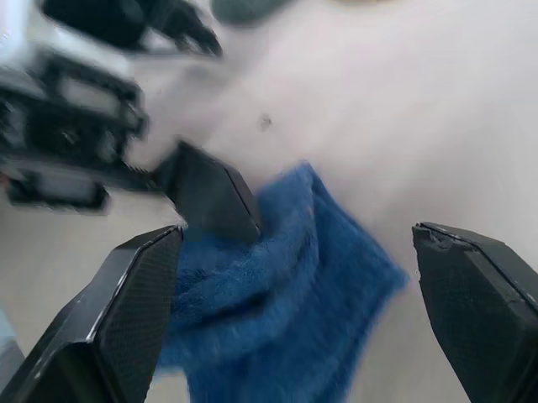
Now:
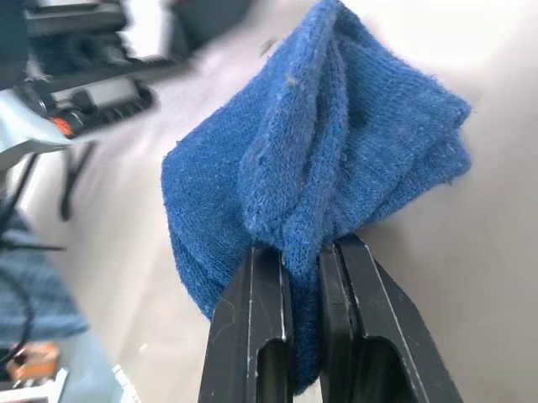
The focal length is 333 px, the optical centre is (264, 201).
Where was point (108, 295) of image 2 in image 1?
[33, 271]
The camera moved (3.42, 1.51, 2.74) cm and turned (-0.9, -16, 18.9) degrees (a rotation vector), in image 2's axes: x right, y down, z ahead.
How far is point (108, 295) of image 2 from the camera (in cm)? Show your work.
Match in image 1: (33, 271)
Lens distortion: small
Corrected for the turn = (33, 271) rotated by (0.9, 16, -18.9) degrees = (178, 305)
Disparity in x = 178 - 108 = 70 px
Pixels from centre = 178 - 264 = -86 px
Depth = (focal length * move right - pixels from centre * move ahead) / disparity = (333 * 3.42 - (-86) * 2.74) / 70 = (1138.86 - (-235.64)) / 70 = 1374.5 / 70 = 19.6 cm
